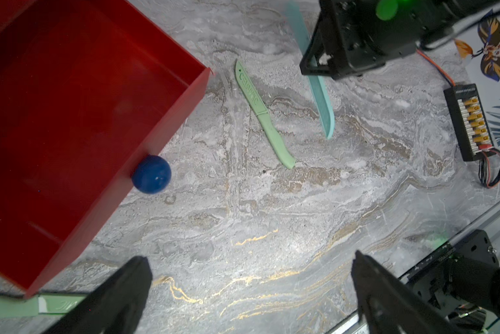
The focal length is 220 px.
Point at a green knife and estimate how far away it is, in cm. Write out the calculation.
Location: (248, 88)
Opposite edges: (235, 67), (291, 168)
Apparent span = sqrt((291 - 235)^2 + (168 - 67)^2) = 115 px
Real span: about 16.4 cm
Distance from the camera = focal length * real span / apparent span = 220 * 16.4 / 115 = 31.4 cm
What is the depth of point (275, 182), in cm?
32.3
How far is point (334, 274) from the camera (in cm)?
32.8
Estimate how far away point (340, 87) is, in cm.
37.6
